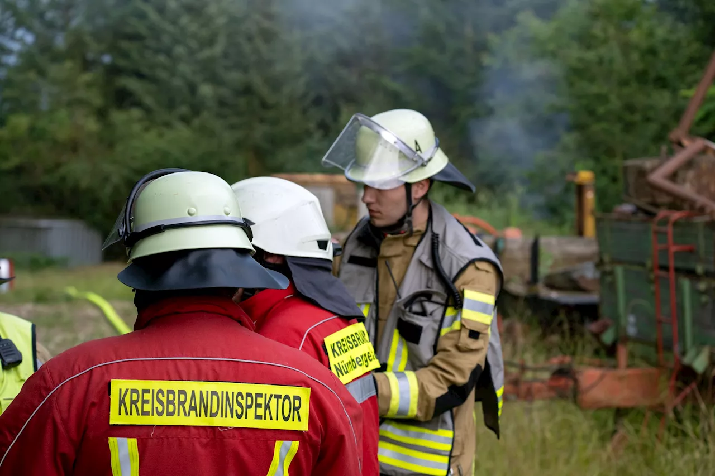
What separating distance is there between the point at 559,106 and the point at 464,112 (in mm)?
8822

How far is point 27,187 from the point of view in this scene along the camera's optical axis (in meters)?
21.6

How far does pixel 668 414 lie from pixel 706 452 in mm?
368

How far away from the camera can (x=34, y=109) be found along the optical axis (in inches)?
854

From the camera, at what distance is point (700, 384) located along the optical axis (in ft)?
16.3

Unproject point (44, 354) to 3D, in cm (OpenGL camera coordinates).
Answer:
(-105, -39, -244)

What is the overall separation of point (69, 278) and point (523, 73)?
12471mm

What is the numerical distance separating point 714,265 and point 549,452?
156cm

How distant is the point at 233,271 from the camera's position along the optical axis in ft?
4.85

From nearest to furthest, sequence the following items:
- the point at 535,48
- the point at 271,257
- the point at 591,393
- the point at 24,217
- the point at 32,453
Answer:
1. the point at 32,453
2. the point at 271,257
3. the point at 591,393
4. the point at 535,48
5. the point at 24,217

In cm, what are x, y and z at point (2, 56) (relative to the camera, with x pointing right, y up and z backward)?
(-1121, 575, -2295)

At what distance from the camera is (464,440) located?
9.10 ft

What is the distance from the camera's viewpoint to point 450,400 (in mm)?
2613

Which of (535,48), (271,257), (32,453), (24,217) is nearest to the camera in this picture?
(32,453)

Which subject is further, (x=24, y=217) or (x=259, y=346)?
(x=24, y=217)

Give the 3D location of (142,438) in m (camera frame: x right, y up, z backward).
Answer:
(-0.40, -0.38, -1.37)

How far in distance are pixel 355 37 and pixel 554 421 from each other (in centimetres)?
2495

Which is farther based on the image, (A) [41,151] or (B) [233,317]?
(A) [41,151]

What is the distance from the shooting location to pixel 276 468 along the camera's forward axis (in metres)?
1.44

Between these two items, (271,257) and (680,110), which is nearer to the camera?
(271,257)

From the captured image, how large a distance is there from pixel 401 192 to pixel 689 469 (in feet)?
8.89

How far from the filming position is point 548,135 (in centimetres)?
1900

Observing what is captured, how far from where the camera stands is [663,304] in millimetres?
5070
